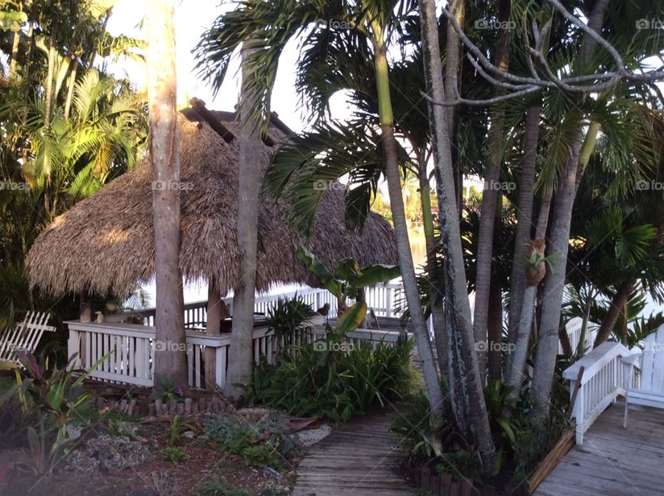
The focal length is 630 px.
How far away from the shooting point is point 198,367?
899 centimetres

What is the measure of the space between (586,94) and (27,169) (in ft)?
32.1

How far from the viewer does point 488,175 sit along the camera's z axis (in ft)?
19.1

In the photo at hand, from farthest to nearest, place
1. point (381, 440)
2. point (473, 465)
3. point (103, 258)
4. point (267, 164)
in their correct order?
point (267, 164), point (103, 258), point (381, 440), point (473, 465)

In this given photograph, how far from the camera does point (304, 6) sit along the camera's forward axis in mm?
5621

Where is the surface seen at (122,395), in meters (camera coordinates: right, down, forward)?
(-2.90, 2.05, 8.78)

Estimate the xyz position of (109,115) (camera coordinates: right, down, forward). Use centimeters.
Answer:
(-428, -256, 1209)

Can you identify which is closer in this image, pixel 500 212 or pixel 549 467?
pixel 549 467

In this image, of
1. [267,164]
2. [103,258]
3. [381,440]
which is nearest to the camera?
[381,440]

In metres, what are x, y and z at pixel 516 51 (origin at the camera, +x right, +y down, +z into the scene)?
(1.70, -1.81, 5.82)

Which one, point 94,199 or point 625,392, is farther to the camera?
point 94,199

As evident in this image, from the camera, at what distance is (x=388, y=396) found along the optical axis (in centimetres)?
819

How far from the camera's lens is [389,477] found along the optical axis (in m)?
5.86

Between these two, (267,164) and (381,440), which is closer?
(381,440)

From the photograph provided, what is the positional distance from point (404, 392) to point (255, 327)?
246 centimetres

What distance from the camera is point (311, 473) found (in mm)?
5968

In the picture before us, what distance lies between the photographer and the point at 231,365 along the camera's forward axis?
8315mm

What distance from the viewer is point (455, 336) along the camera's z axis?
5397 mm

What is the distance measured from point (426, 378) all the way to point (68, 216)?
21.7 feet

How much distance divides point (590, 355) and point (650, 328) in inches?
84.6

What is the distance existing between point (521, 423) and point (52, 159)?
29.2 ft

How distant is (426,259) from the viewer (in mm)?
6201

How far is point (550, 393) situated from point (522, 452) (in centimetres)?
99
